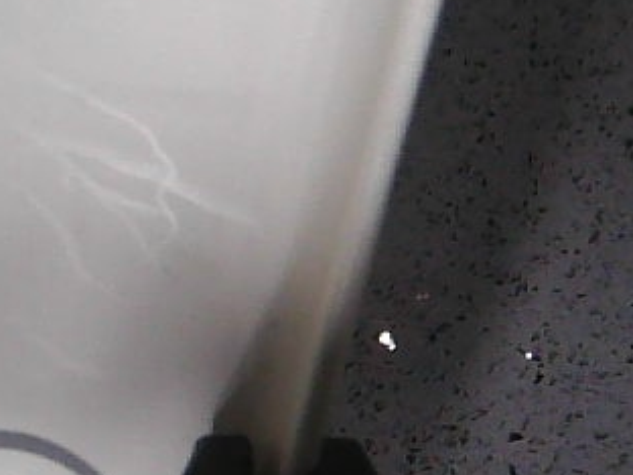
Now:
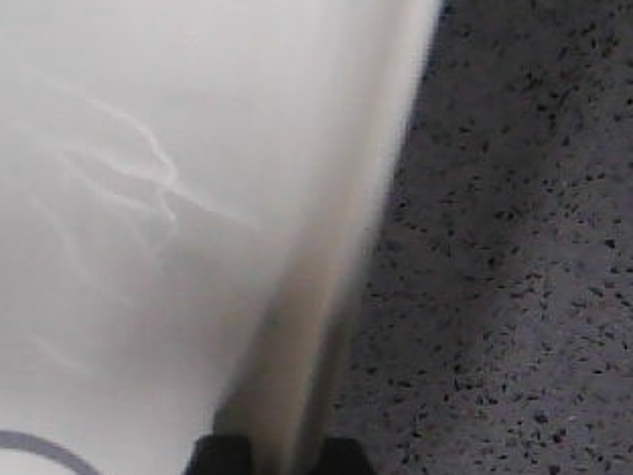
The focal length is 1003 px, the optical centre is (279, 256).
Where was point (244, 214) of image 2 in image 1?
moved
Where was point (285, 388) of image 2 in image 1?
moved
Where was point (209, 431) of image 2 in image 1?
moved
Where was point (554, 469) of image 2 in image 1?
[628, 149]
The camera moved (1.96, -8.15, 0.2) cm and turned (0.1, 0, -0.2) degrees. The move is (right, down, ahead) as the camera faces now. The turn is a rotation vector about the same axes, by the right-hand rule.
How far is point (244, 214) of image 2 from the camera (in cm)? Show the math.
Same point in image 1: it moved, so can't triangulate
Depth ≈ 12.9 cm
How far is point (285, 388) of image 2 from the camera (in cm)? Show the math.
Same point in image 1: it moved, so can't triangulate
Depth ≈ 12.6 cm
